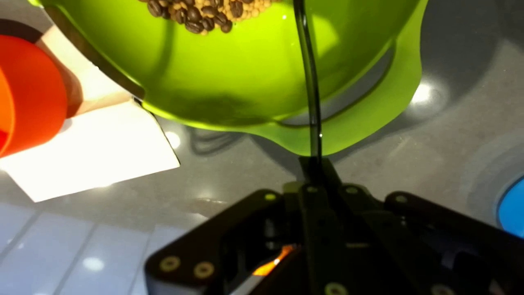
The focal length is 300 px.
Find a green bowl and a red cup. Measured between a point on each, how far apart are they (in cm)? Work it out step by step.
Green bowl: pixel (233, 78), depth ~ 20.9 cm
Red cup: pixel (36, 94), depth ~ 20.1 cm
Gap in the image plane ~ 13.1 cm
Depth gap = 20.9 - 20.1 = 0.8 cm
Straight-line distance = sqrt(gap in the image plane**2 + depth gap**2) = sqrt(13.1**2 + 0.8**2) = 13.1 cm
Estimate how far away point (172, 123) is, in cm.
27.0
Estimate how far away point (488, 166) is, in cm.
30.2
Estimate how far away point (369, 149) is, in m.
0.288
